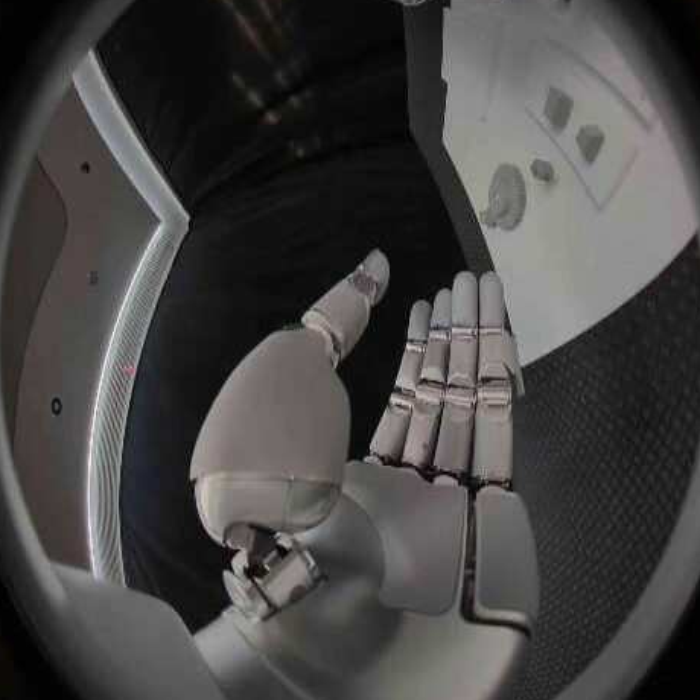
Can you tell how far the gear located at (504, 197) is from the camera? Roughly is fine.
Approximately 6 inches
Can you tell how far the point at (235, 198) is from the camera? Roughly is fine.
Approximately 49 inches
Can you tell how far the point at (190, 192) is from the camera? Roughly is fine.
Approximately 54 inches
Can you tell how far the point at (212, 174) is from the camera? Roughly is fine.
Approximately 47 inches
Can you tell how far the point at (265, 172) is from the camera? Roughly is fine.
Approximately 45 inches
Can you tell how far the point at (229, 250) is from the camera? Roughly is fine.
Approximately 42 inches
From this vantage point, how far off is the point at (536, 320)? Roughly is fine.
Approximately 6 inches
